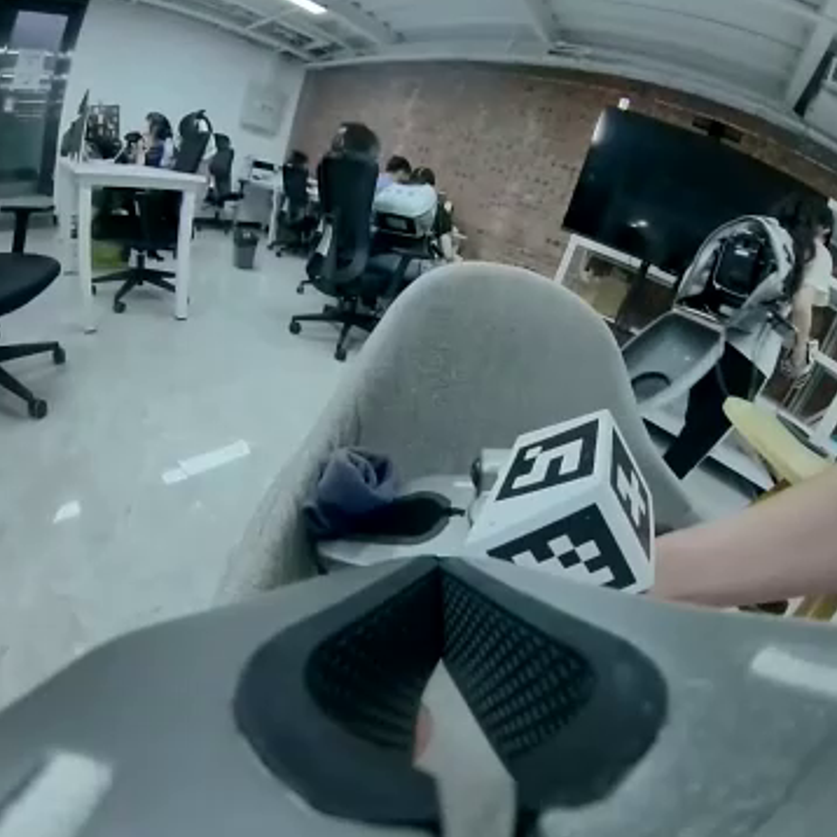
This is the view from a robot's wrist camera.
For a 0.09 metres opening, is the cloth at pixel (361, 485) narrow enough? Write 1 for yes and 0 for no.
1

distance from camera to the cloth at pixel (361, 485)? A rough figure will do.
about 22 centimetres

